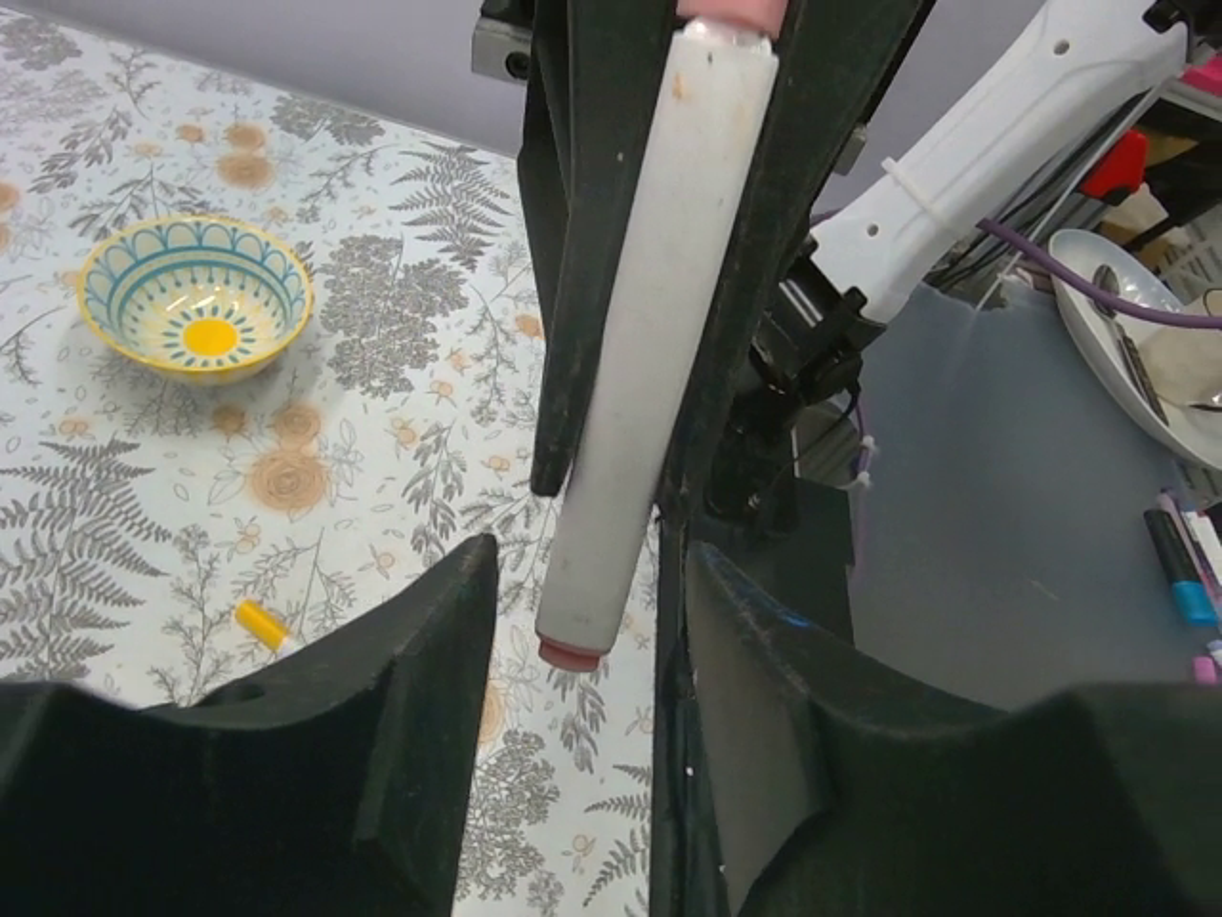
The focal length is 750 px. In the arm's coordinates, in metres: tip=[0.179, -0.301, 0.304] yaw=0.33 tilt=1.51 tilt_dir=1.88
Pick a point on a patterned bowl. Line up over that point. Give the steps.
Patterned bowl: pixel (197, 297)
Where the gripper would land: (589, 555)
Offset right in the picture ≈ -0.195 m
Offset up in the picture ≈ 0.295 m
Picture right, in the arm's axes = (cos(yaw), sin(yaw)) = (cos(0.33), sin(0.33)) = (0.946, 0.324)
Picture up, in the arm's axes = (-sin(yaw), cos(yaw)) = (-0.324, 0.946)
Move = offset right × picture right + offset up × picture up = -0.195 × (0.946, 0.324) + 0.295 × (-0.324, 0.946) = (-0.280, 0.216) m
Target = tip + move = (0.179, -0.301) + (-0.280, 0.216) = (-0.101, -0.085) m
Distance to move = √((-0.280)² + 0.216²) = 0.354 m
Lined up before the move (within 0.02 m)? 0.354 ≥ 0.02, so no
